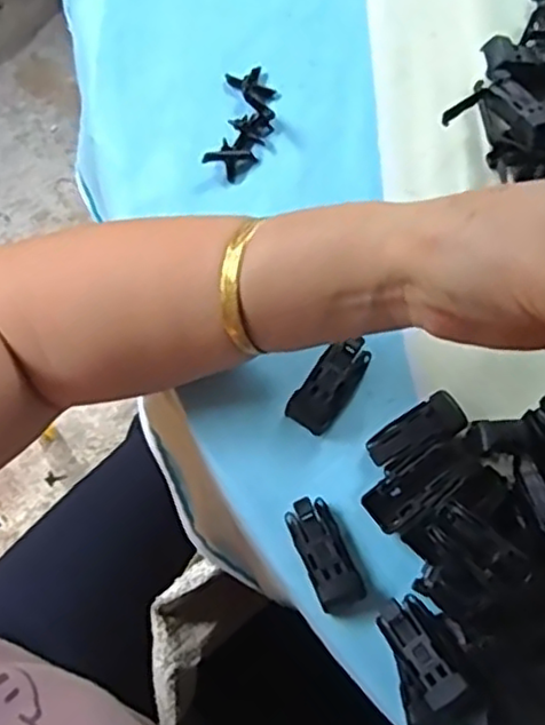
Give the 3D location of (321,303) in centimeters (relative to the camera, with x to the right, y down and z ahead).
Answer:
(1.9, -2.2, 27.9)

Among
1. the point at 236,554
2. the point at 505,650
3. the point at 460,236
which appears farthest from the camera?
the point at 236,554

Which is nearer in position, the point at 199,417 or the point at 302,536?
the point at 302,536

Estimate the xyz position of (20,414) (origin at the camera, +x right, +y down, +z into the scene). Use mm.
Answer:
(-109, 23, 335)

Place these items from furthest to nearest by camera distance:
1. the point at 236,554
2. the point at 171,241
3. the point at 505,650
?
the point at 236,554, the point at 171,241, the point at 505,650

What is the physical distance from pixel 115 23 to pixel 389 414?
0.266m

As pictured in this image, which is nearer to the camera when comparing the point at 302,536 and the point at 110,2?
the point at 302,536

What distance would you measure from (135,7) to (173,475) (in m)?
0.266

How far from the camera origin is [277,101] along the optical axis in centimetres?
40.2

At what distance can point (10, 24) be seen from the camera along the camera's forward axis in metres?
1.546

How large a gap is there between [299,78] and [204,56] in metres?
0.053

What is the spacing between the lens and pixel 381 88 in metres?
0.401

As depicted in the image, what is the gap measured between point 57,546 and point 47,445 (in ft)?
1.947

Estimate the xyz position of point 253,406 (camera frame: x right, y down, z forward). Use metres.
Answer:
(-0.008, 0.021, 0.352)

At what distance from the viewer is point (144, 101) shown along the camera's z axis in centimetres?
41.1

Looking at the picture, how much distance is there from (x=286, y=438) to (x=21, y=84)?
134.0cm

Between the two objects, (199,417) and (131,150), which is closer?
(199,417)

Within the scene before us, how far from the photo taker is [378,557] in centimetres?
32.5

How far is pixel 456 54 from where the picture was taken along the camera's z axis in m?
0.408

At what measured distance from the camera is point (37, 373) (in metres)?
0.327

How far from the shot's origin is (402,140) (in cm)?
39.1

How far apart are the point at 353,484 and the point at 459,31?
0.259 m

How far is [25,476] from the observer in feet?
3.910
